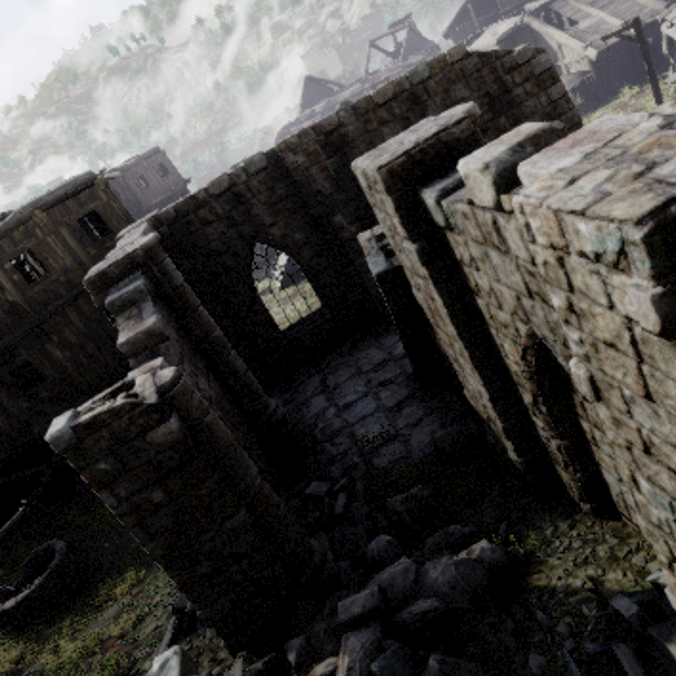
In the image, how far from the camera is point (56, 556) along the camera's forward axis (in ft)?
47.3

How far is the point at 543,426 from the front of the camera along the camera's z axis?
805 cm

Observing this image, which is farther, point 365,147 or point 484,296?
point 365,147

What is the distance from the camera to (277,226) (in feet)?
57.1

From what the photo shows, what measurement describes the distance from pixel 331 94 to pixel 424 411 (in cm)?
6316

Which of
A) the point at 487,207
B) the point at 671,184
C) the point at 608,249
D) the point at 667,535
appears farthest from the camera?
the point at 487,207

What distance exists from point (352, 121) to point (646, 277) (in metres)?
15.1

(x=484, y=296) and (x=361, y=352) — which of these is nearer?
(x=484, y=296)

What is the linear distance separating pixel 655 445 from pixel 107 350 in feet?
62.7

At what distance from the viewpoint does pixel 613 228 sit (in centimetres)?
304

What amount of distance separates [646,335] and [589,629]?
485cm

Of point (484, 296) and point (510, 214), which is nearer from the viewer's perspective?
point (510, 214)

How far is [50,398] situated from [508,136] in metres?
18.3

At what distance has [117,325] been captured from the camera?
1246cm

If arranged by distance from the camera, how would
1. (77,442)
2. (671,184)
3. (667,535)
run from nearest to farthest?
(671,184)
(667,535)
(77,442)

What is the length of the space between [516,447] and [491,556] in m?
1.59

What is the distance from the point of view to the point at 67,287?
19.9 metres

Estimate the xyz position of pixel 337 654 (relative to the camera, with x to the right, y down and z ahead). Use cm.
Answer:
(0, 386, 757)

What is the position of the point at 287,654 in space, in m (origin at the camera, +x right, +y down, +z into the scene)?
(-0.64, 4.08, 8.03)

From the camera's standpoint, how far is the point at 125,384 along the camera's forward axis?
27.8ft

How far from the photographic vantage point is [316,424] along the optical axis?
15.5 metres

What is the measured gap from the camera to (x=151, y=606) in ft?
39.6

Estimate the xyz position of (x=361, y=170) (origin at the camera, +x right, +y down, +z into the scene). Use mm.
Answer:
(322, -2176, 7864)
